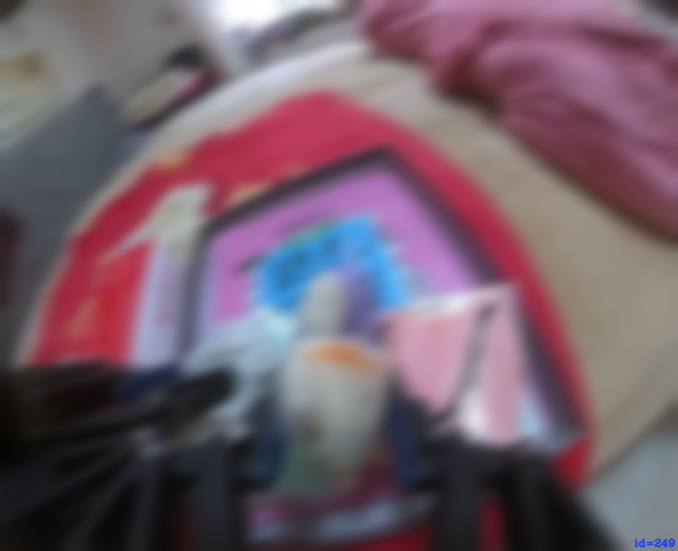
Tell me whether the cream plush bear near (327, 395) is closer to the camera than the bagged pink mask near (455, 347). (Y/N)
Y.
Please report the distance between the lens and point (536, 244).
Around 19.9 cm.
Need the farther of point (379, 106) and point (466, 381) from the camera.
Point (379, 106).
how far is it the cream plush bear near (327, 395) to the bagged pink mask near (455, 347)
Around 7.8 cm.
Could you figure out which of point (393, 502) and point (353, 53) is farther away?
Point (353, 53).
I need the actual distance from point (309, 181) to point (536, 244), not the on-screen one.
Around 23.0 cm.
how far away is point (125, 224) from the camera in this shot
Around 49.3 cm.
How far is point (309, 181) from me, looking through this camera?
Around 30.0 cm.
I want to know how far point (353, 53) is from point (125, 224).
Around 109.9 cm.
